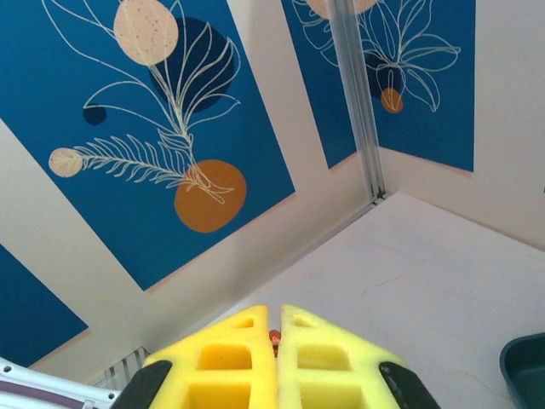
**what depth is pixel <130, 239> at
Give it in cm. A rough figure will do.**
65

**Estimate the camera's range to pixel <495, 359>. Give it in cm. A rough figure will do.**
51

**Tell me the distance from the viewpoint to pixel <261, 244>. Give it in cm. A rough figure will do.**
82

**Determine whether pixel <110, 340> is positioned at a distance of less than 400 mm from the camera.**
no

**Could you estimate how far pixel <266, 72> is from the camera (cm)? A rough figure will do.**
68

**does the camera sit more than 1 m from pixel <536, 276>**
no

